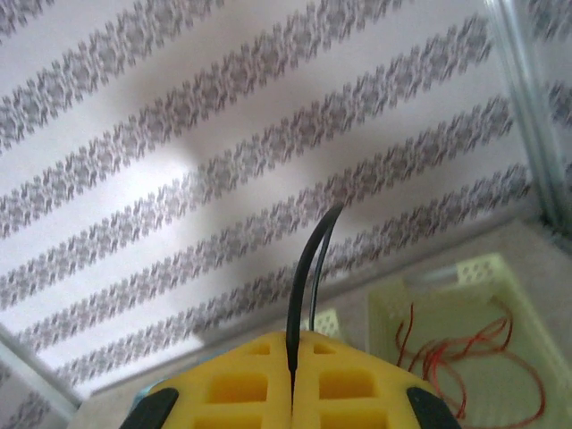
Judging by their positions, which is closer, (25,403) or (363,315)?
(363,315)

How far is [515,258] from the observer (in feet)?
1.928

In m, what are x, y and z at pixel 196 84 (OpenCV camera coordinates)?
(-0.154, -0.229, 0.598)

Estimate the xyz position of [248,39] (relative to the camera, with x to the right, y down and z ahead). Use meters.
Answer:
(-0.062, -0.289, 0.565)

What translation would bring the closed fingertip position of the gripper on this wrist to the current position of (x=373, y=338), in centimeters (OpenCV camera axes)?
(12.5, 13.8, 41.4)

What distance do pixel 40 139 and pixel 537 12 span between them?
0.831 meters

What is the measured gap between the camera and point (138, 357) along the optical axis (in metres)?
0.862

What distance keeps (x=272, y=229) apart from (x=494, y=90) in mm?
460

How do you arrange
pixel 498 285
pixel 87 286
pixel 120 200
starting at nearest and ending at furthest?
pixel 498 285 < pixel 120 200 < pixel 87 286

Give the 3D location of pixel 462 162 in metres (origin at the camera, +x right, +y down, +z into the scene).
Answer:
(0.320, -0.102, 0.634)

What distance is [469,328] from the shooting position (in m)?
0.516

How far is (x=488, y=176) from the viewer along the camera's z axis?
64.3 centimetres

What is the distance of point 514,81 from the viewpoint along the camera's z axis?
0.560m

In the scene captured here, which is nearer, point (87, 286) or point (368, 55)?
point (368, 55)

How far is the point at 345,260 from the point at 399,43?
1.343 ft

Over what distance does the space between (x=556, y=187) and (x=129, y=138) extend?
0.771m

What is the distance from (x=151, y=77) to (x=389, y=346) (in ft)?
1.952

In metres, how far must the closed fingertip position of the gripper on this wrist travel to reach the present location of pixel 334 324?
0.525

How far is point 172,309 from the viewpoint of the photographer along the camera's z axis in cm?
79.9

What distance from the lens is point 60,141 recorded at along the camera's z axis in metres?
0.646

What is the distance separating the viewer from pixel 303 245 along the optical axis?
0.719 meters

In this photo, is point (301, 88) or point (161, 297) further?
point (161, 297)

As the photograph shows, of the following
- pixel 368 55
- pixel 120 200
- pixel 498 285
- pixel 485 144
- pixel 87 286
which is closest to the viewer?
pixel 498 285

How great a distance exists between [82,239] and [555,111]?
893mm

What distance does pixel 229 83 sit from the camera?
595 millimetres

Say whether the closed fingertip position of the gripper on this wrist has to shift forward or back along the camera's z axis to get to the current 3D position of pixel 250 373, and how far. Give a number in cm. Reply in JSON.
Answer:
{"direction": "back", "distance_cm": 2.2}

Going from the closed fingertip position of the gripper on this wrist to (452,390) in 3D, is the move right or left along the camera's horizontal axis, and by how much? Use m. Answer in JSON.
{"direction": "right", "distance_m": 0.217}
